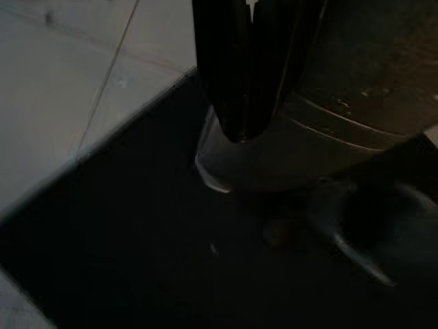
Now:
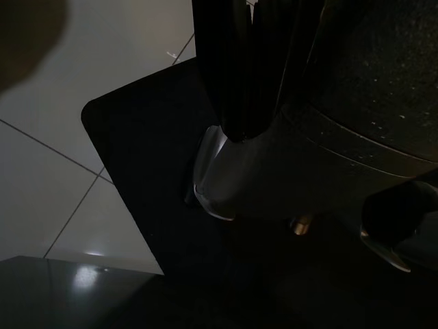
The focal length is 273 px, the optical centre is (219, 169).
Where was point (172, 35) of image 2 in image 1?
[57, 128]
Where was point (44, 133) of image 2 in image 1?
out of view
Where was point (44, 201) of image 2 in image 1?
out of view
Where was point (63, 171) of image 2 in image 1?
out of view
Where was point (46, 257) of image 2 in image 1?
out of view
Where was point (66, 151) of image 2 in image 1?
out of view
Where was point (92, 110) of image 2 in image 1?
out of view
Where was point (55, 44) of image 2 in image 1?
out of view
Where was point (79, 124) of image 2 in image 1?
out of view
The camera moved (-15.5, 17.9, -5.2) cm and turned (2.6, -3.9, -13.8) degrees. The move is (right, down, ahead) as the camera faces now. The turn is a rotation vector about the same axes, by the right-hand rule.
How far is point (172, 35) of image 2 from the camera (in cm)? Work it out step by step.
In image 1: (57, 128)
Lens distortion: small
Without the rotation = (57, 128) rotated by (-2.6, 3.9, 13.8) degrees = (94, 108)
Disparity in x = 94 - 172 = -78 px
Pixels from centre = 94 - 219 = -125 px
Depth = (focal length * move right - pixels from centre * move ahead) / disparity = (273 * (-15.5) - (-125) * (-5.2)) / (-78) = (-4231.5 - 650) / (-78) = -4881.5 / (-78) = 62.6 cm
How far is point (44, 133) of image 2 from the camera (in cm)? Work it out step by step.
In image 1: out of view, so can't triangulate
Depth ~ 55.6 cm
